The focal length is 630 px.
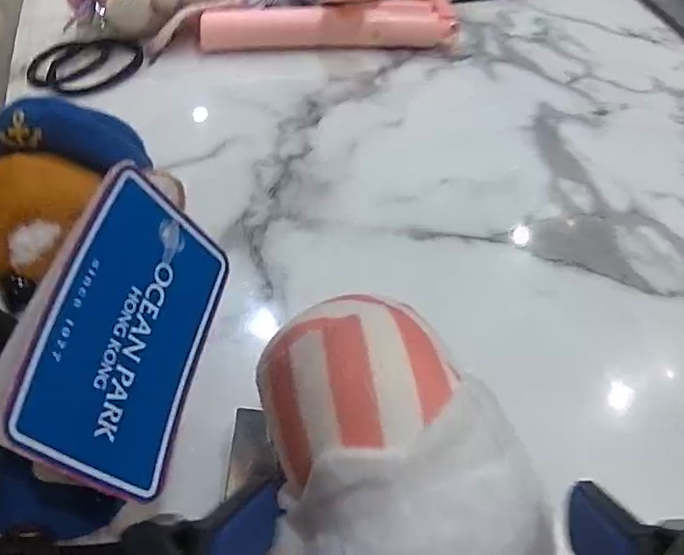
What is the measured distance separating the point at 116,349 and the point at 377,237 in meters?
0.201

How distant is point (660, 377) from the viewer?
26.7cm

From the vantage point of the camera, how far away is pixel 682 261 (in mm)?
318

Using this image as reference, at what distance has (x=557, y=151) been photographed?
0.365 meters

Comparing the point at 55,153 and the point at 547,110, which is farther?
the point at 547,110

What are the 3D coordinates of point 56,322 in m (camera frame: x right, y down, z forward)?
(-0.051, 0.007, 0.105)

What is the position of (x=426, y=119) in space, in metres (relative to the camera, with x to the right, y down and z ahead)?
(0.048, -0.094, 0.368)

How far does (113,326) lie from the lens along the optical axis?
116mm

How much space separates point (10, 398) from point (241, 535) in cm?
5.0

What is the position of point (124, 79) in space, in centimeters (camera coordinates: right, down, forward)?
(-13.9, -12.5, 37.0)

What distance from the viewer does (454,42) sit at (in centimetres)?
43.1

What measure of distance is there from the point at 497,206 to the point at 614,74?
209 millimetres

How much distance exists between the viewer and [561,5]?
0.508 metres

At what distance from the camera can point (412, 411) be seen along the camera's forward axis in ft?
0.445

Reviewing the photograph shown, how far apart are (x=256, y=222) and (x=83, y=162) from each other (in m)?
0.173

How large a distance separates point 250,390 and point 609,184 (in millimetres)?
243

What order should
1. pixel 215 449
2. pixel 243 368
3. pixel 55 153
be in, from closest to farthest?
pixel 55 153
pixel 215 449
pixel 243 368

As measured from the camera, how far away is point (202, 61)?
0.387m

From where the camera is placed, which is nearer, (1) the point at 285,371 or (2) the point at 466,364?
(1) the point at 285,371

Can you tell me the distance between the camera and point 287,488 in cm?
14.4

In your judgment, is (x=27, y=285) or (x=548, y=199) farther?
(x=548, y=199)

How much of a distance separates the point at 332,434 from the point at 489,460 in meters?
0.036

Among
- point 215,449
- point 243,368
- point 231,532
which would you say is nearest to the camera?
point 231,532
